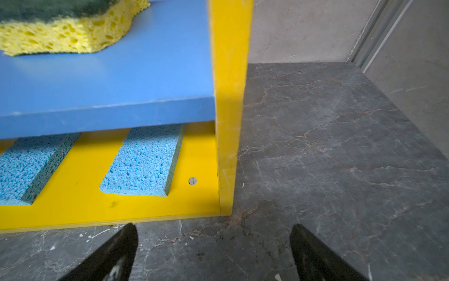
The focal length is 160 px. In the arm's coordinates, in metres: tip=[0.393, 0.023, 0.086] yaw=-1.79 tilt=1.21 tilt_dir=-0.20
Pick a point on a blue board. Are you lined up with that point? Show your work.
Blue board: at (144, 82)
Going straight down, the gripper lands at: (220, 254)
Gap right in the image ≈ -0.033 m
Gap up in the image ≈ 0.043 m
Image right, in the arm's axes = (cos(yaw), sin(yaw)) = (cos(-1.79), sin(-1.79)) = (-0.217, -0.976)
Image up, in the arm's axes = (-sin(yaw), cos(yaw)) = (0.976, -0.217)
Move = gap right * image right + gap up * image up = -0.033 * (-0.217, -0.976) + 0.043 * (0.976, -0.217) = (0.049, 0.023) m
Goal = tip + move = (0.393, 0.023) + (0.049, 0.023) = (0.442, 0.046) m
Length of the move = sqrt(0.049^2 + 0.023^2) = 0.054 m
Lined up (within 0.02 m)? 0.054 >= 0.02, so no
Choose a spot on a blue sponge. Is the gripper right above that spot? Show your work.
Blue sponge: at (141, 171)
Going straight down, the gripper lands at: (220, 254)
Gap right in the image ≈ -0.091 m
Gap up in the image ≈ 0.071 m
Image right, in the arm's axes = (cos(yaw), sin(yaw)) = (cos(-1.79), sin(-1.79)) = (-0.217, -0.976)
Image up, in the arm's axes = (-sin(yaw), cos(yaw)) = (0.976, -0.217)
Move = gap right * image right + gap up * image up = -0.091 * (-0.217, -0.976) + 0.071 * (0.976, -0.217) = (0.089, 0.073) m
Goal = tip + move = (0.393, 0.023) + (0.089, 0.073) = (0.482, 0.096) m
Length of the move = sqrt(0.089^2 + 0.073^2) = 0.115 m
Lined up (within 0.02 m)? 0.115 >= 0.02, so no
